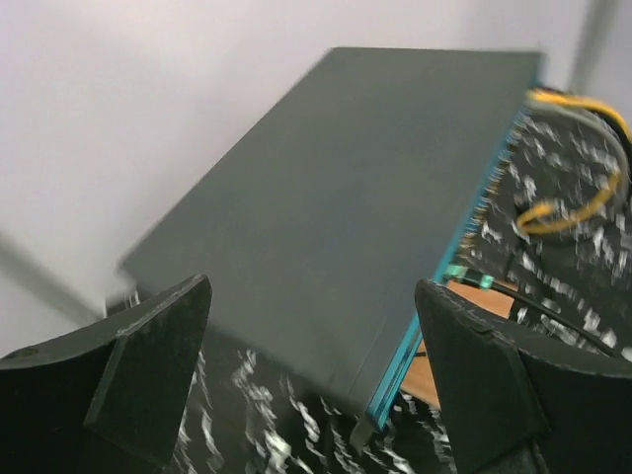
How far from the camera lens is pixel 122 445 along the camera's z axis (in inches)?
3.33

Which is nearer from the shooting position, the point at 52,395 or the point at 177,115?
the point at 52,395

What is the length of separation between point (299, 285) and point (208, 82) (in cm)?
41.5

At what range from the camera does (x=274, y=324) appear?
0.295 metres

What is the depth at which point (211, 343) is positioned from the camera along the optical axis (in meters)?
0.661

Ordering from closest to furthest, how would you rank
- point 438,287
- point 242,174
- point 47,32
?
point 438,287, point 242,174, point 47,32

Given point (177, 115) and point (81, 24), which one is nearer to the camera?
point (81, 24)

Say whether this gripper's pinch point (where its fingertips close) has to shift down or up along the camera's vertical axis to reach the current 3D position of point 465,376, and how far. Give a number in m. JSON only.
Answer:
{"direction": "down", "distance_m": 0.018}

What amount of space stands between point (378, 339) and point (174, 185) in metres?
0.527

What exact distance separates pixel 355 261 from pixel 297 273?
49 millimetres

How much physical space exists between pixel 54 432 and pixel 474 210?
319 mm

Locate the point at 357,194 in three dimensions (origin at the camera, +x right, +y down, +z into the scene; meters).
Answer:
(0.038, -0.044, 0.365)

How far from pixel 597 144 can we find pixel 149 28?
0.851 m

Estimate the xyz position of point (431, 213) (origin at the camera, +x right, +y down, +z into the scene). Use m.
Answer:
(0.097, -0.023, 0.329)

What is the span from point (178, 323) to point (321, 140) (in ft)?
1.147

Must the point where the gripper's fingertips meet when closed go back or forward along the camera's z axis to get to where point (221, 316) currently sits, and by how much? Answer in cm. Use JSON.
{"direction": "forward", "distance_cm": 16.3}

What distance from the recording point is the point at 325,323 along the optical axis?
28.6cm

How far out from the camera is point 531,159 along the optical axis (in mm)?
796

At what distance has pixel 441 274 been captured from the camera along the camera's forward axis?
290 millimetres

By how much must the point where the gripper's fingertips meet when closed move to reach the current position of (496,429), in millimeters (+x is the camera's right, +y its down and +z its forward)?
(43, 24, -62)

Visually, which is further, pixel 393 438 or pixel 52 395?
pixel 393 438

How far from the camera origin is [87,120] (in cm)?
54.8

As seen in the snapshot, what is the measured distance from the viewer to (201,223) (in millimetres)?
390

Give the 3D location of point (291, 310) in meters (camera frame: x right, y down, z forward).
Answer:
(-0.020, 0.054, 0.300)

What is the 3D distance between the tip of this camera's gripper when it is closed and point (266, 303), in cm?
16.8

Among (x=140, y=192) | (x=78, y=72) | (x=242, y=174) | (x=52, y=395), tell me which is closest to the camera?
(x=52, y=395)

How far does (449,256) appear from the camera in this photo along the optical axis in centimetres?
29.9
